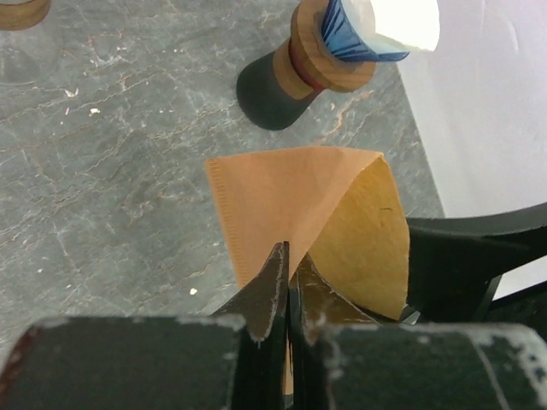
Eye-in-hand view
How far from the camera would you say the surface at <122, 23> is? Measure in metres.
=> About 0.397 metres.
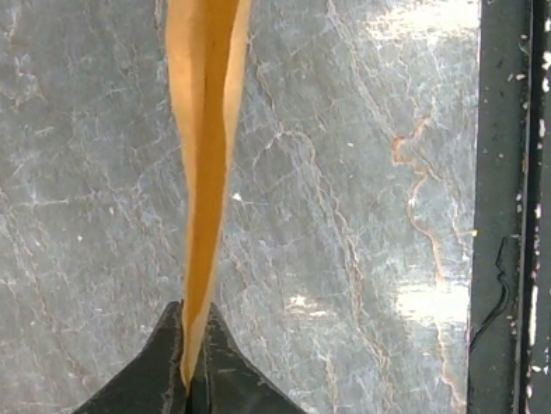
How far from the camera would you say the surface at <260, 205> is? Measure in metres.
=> About 0.336 metres.
